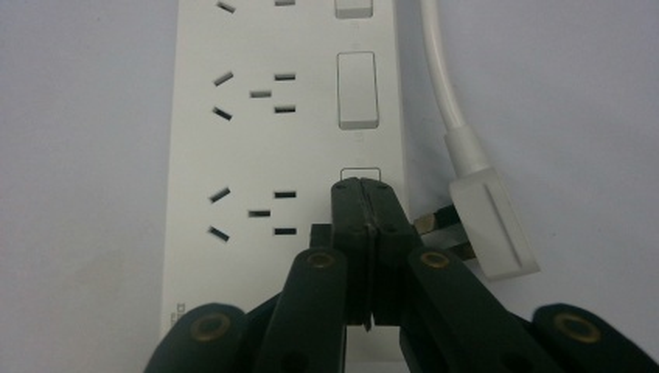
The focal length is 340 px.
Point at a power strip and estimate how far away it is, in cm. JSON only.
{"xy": [286, 115], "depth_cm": 12.4}
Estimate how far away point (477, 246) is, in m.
0.106
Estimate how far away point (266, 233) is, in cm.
11.7
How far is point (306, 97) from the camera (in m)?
0.124
